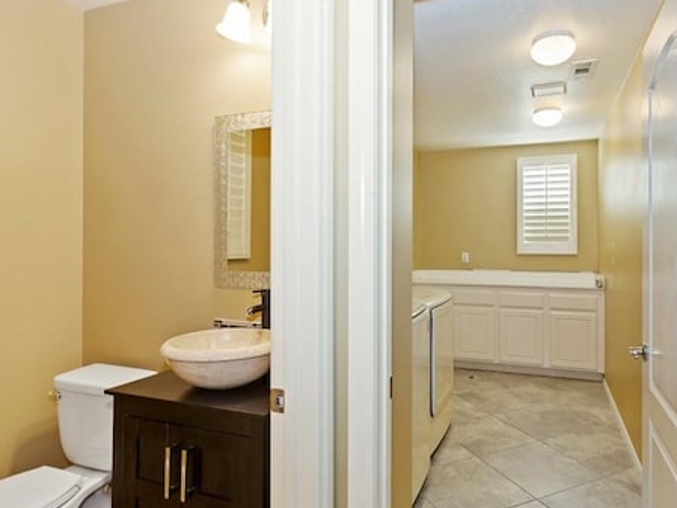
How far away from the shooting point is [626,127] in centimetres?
247

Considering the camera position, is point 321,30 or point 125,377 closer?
point 321,30

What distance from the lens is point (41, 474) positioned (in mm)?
1730

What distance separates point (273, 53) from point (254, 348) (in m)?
0.78

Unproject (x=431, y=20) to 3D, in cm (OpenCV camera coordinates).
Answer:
(45, -110, 203)

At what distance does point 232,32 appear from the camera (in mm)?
1695

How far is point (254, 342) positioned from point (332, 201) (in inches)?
28.4

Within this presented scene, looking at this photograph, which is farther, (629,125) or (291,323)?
(629,125)

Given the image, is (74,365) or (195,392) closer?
(195,392)

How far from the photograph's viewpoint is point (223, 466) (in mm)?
1176

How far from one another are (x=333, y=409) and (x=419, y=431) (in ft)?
3.93

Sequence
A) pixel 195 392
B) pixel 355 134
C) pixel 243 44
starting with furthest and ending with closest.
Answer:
pixel 243 44 → pixel 195 392 → pixel 355 134

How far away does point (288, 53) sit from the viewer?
40.5 inches

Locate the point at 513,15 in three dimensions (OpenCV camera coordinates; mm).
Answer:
(815, -1101, 1945)

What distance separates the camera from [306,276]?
101 centimetres

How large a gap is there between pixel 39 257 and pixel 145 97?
864mm

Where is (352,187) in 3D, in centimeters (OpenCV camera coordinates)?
(4, -15, 102)

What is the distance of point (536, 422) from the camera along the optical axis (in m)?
3.01

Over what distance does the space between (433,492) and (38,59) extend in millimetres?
2798

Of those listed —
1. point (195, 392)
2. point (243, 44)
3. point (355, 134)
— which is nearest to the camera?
point (355, 134)

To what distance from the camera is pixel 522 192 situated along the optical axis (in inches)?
176

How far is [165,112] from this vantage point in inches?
79.3

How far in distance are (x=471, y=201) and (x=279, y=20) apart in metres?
4.09
